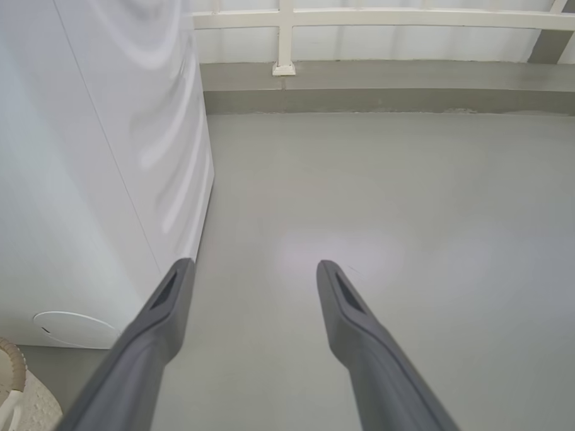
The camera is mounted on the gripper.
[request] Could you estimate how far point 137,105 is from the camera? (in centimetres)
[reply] 27 centimetres
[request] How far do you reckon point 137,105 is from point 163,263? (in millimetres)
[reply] 174 millimetres
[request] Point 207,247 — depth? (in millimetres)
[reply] 535 millimetres
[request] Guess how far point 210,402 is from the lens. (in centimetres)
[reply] 36 centimetres
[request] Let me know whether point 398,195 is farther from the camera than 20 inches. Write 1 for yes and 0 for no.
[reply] 1
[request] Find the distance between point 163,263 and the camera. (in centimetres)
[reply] 34 centimetres
